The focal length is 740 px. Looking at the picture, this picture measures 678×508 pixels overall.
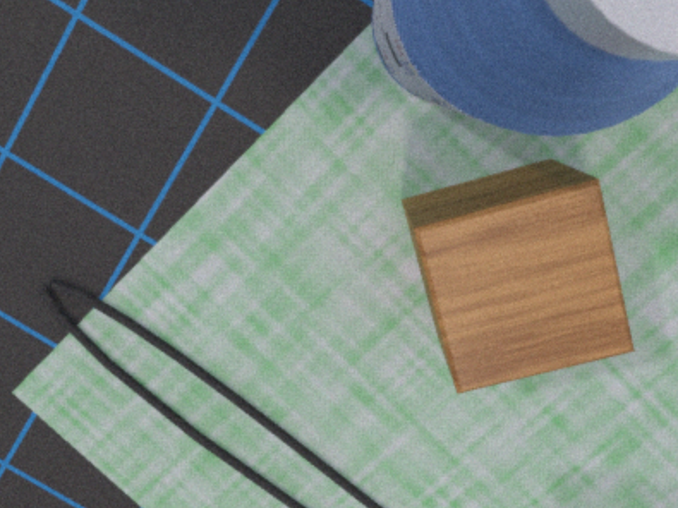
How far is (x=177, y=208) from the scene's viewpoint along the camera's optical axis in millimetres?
243

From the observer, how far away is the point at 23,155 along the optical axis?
239 mm

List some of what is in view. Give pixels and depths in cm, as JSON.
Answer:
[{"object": "cube", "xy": [519, 273], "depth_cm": 19.7}]

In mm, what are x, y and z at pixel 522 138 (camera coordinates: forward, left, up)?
(236, -58, 37)

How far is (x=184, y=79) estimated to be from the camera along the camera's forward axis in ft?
0.76

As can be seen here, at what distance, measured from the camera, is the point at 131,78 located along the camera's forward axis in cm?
23.3

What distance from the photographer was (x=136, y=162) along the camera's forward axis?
9.42 inches

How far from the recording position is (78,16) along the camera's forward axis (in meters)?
0.23

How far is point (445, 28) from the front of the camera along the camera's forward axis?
0.353 ft

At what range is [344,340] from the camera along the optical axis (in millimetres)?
253

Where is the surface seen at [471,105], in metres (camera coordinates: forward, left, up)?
(0.119, -0.021, 0.024)
